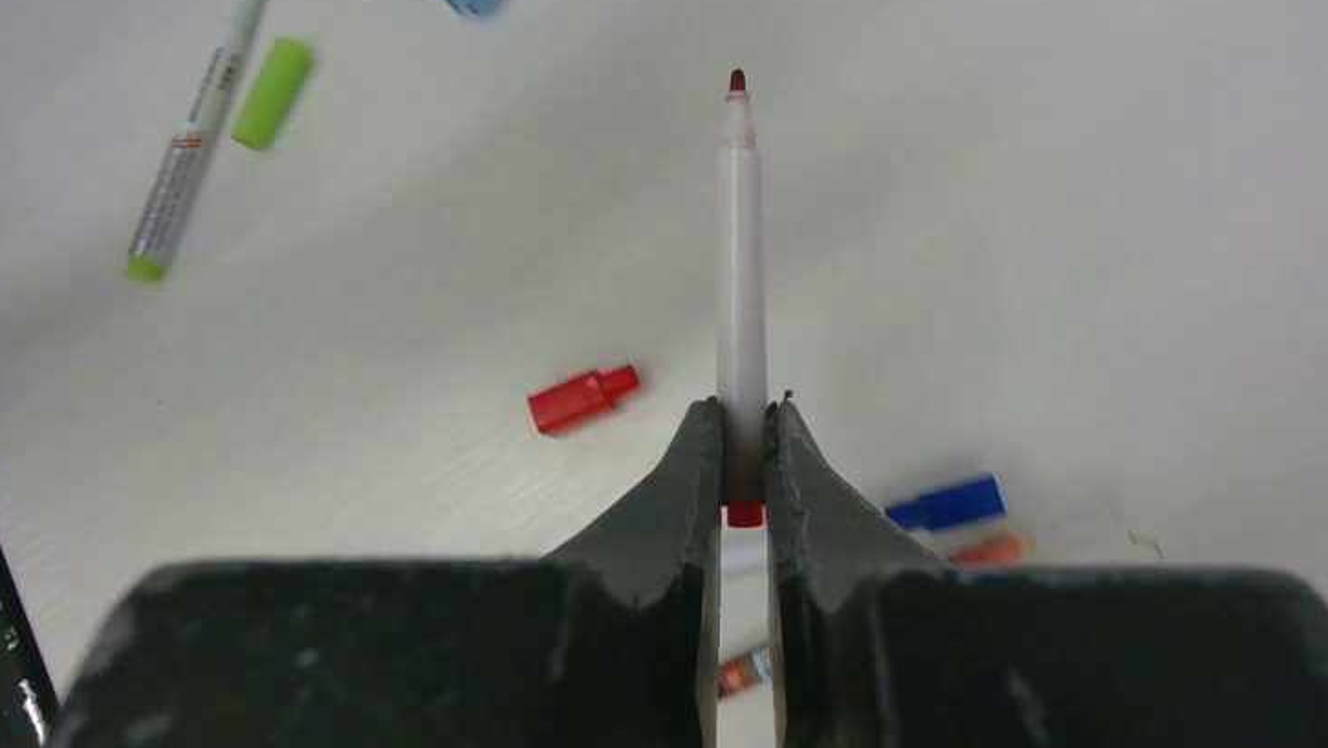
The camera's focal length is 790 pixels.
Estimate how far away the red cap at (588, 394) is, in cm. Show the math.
Actual size ~ 3.5 cm
Endpoints: (533, 418), (636, 374)
Size in pixels = sqrt((636 - 533)**2 + (418 - 374)**2) = 112 px
Distance = focal length * actual size / size in pixels = 790 * 3.5 / 112 = 24.7 cm
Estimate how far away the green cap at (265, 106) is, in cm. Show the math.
Actual size ~ 4.3 cm
Endpoints: (246, 146), (298, 41)
Size in pixels = sqrt((298 - 246)**2 + (146 - 41)**2) = 117 px
Distance = focal length * actual size / size in pixels = 790 * 4.3 / 117 = 29.0 cm
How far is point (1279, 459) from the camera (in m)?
0.231
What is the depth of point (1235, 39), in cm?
26.4
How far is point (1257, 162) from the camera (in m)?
0.253
